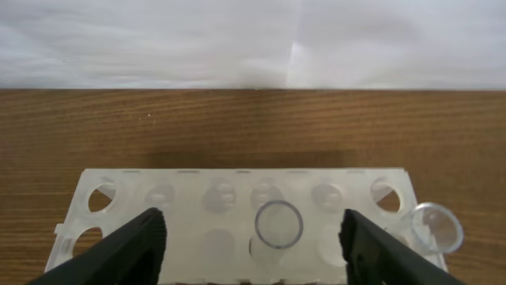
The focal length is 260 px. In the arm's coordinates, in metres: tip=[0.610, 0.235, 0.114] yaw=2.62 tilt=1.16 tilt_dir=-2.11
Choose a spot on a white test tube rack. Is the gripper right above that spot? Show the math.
White test tube rack: at (236, 218)
Going straight down, the gripper lands at: (255, 241)
Gap right in the picture ≈ -0.011 m
Gap up in the picture ≈ 0.011 m
Picture right, in the arm's axes = (cos(yaw), sin(yaw)) = (cos(2.62), sin(2.62)) = (-0.867, 0.498)
Picture up, in the arm's axes = (-sin(yaw), cos(yaw)) = (-0.498, -0.867)
Move = gap right * picture right + gap up * picture up = -0.011 * (-0.867, 0.498) + 0.011 * (-0.498, -0.867) = (0.004, -0.015) m
Goal = tip + move = (0.610, 0.235) + (0.004, -0.015) = (0.614, 0.220) m
Distance to move = sqrt(0.004^2 + (-0.015)^2) = 0.016 m
Lined up (within 0.02 m)? 0.016 < 0.02, so yes
